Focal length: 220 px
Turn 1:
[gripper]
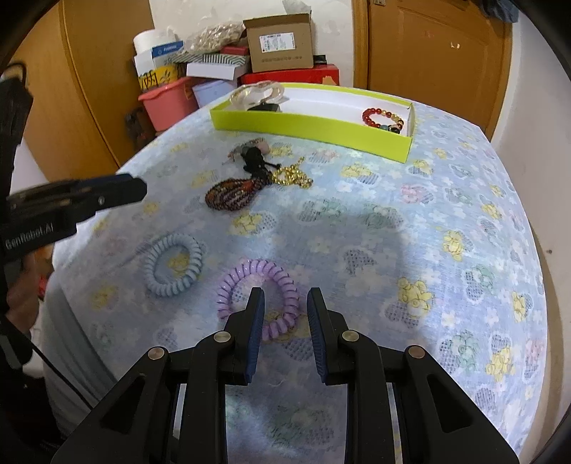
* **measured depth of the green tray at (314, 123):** 220 mm
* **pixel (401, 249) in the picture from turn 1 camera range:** 142 mm
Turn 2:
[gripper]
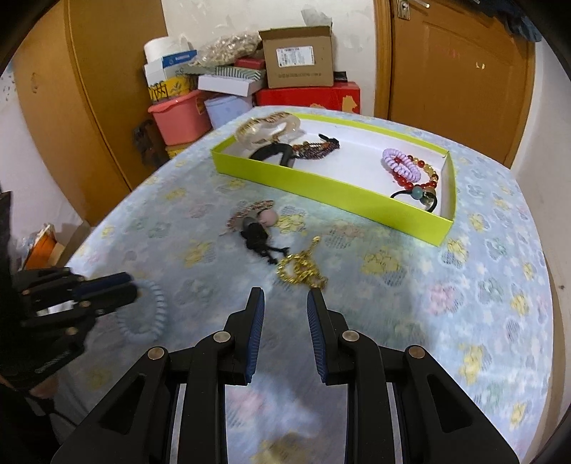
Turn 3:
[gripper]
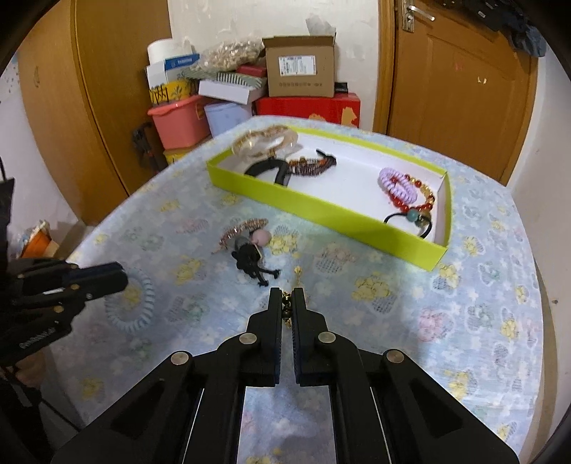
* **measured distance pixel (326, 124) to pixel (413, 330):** 404 mm
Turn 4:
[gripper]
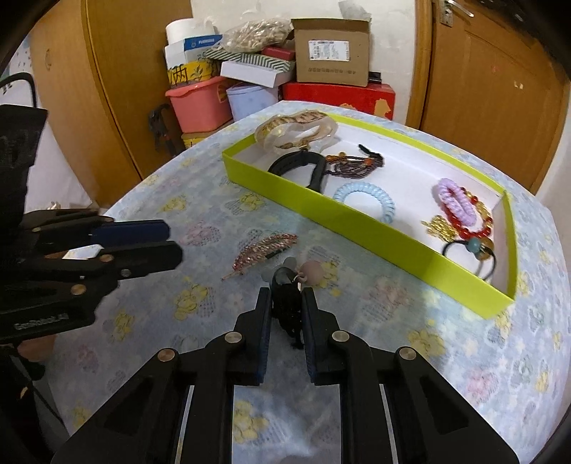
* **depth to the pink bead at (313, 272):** 143 mm
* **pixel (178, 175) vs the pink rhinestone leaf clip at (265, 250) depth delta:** 87 mm
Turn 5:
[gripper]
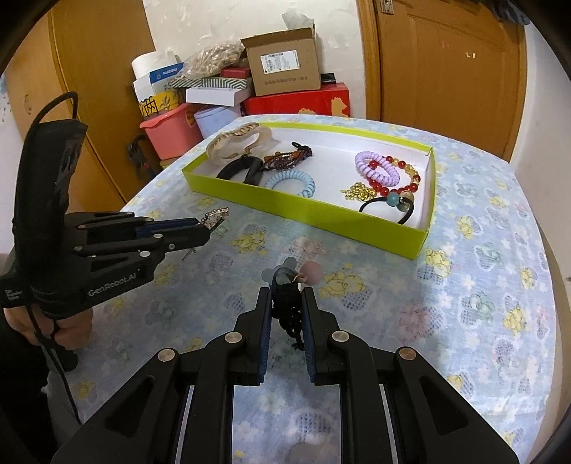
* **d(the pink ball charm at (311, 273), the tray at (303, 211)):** 65 mm
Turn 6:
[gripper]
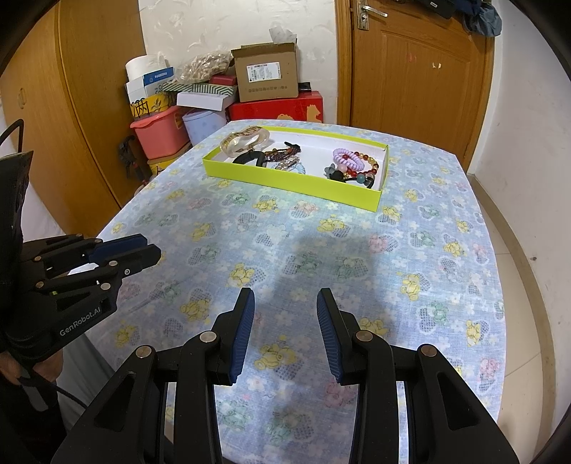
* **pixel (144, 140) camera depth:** 753 mm
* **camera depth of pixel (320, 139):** 368 mm
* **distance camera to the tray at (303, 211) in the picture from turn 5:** 182 mm
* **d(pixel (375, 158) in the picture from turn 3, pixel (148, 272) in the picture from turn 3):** 309 mm
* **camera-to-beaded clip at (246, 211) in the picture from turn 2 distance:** 212 mm
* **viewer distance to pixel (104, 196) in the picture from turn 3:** 612 mm
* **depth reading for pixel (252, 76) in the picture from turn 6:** 689 mm
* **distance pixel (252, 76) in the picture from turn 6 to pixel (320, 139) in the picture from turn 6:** 599 mm
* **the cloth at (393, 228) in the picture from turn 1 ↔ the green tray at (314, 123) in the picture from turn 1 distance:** 147 mm
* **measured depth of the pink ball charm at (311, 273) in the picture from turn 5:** 135 mm
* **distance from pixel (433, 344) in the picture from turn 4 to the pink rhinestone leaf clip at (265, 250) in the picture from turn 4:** 133 mm
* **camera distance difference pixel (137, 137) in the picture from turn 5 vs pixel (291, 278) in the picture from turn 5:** 567 mm
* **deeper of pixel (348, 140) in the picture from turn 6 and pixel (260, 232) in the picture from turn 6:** Pixel (348, 140) in the picture from turn 6
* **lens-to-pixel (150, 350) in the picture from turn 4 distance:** 115 mm
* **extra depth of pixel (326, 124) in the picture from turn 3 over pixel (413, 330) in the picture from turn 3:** 266 mm
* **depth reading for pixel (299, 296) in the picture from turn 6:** 195 mm
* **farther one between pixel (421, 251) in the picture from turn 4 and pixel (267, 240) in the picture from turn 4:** Pixel (267, 240) in the picture from turn 4
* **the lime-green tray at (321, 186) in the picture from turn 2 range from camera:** 195 mm
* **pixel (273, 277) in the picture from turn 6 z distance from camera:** 210 mm
